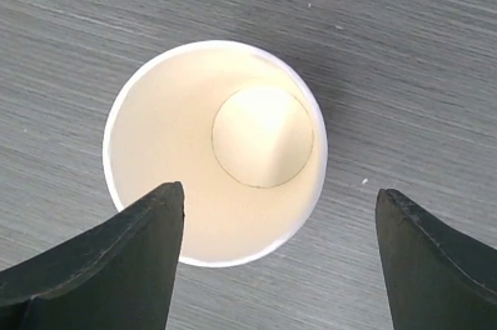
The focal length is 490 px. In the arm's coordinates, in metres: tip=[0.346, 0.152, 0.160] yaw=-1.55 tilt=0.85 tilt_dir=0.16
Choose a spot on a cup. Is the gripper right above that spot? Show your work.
Cup: at (215, 115)
Where the gripper would land: (317, 162)
Gap right in the image ≈ -0.059 m
Gap up in the image ≈ 0.027 m
Image right, in the arm's axes = (cos(yaw), sin(yaw)) = (cos(-1.55), sin(-1.55)) = (0.021, -1.000)
Image up, in the arm's axes = (-sin(yaw), cos(yaw)) = (1.000, 0.021)
Move = gap right × image right + gap up × image up = -0.059 × (0.021, -1.000) + 0.027 × (1.000, 0.021) = (0.026, 0.060) m
Target = tip + move = (0.346, 0.152) + (0.026, 0.060) = (0.372, 0.212) m
Distance to move = √(0.026² + 0.060²) = 0.065 m
Lined up (within 0.02 m)? 0.065 ≥ 0.02, so no
